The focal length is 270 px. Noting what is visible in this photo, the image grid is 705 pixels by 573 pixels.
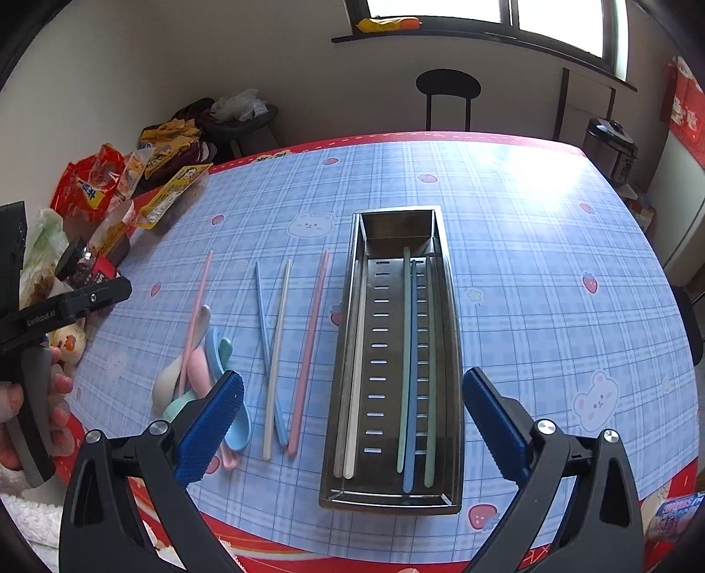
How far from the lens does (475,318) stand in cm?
24.1

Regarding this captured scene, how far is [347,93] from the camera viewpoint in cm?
95.1

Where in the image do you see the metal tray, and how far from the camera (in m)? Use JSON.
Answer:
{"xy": [397, 225], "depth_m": 0.298}

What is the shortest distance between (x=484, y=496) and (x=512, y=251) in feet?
0.845

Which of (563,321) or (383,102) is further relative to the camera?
(383,102)

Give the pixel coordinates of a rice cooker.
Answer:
[613, 146]

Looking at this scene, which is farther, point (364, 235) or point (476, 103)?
point (476, 103)

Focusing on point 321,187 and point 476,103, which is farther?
point 476,103

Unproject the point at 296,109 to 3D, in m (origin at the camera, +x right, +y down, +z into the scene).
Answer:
(-0.251, -0.843, 1.025)

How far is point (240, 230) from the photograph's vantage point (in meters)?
0.385

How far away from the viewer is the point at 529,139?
0.410 meters

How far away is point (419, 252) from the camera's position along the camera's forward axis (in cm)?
29.7

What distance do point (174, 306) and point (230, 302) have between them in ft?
0.346

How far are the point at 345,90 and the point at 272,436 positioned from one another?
1246 millimetres

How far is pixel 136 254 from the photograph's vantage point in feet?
1.431

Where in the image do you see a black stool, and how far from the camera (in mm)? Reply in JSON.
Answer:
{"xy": [447, 88], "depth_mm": 747}

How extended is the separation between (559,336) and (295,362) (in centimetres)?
26.6

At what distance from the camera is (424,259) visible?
289mm

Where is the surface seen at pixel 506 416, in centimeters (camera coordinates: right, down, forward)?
(5.2, 4.1, 7.3)

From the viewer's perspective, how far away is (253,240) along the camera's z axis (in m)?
0.364
